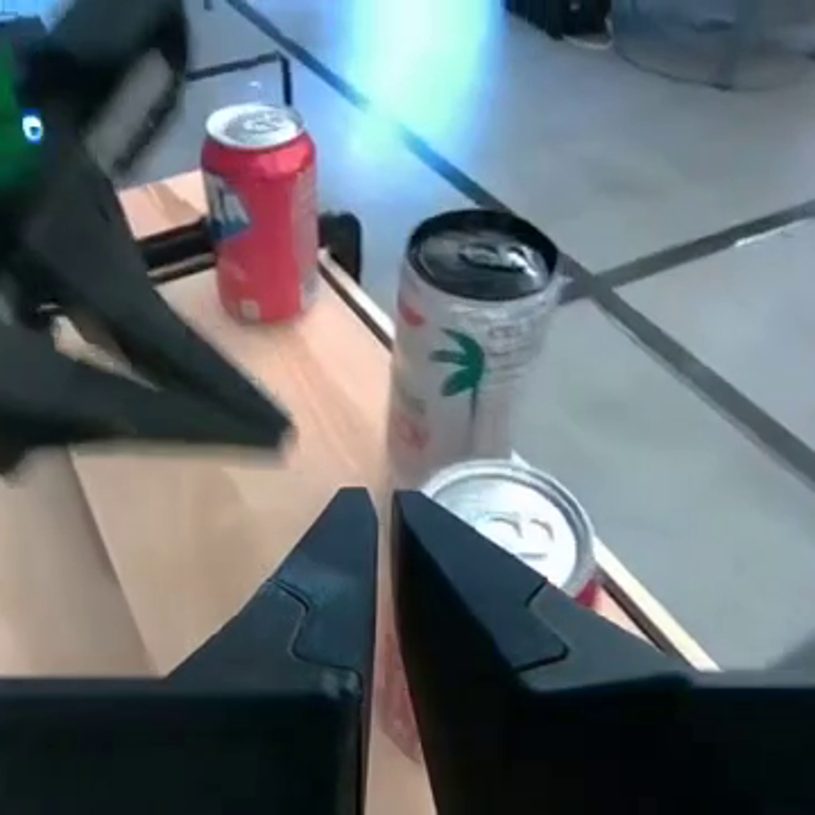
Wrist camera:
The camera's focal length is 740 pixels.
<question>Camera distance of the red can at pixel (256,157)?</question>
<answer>It's about 39.0 cm away.</answer>
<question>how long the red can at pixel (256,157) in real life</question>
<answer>Somewhere around 12.7 cm.</answer>
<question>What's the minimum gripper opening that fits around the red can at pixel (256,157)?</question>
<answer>Something like 5.9 cm.</answer>
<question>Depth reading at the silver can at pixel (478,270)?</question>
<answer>Roughly 25.5 cm.</answer>
